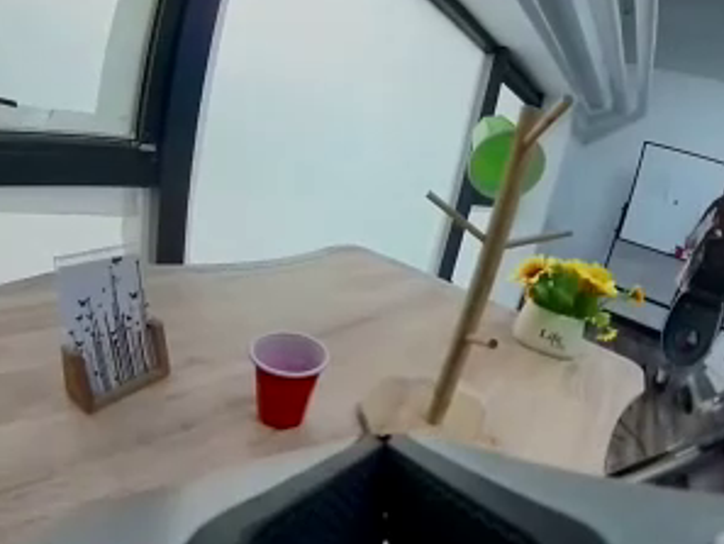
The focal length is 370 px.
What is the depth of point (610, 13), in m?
1.481
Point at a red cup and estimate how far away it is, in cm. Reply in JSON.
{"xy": [291, 362], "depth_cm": 36.0}
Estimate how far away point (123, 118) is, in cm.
75.5
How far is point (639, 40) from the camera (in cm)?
164.4
